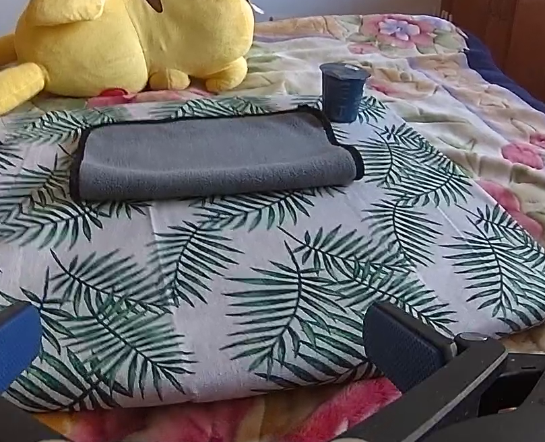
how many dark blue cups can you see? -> there's one dark blue cup.
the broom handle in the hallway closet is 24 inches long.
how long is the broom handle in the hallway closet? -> the broom handle is 24 inches long.
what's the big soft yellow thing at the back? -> it's a plush toy.
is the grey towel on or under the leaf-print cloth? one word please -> on
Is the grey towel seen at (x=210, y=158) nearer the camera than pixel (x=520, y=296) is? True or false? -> false
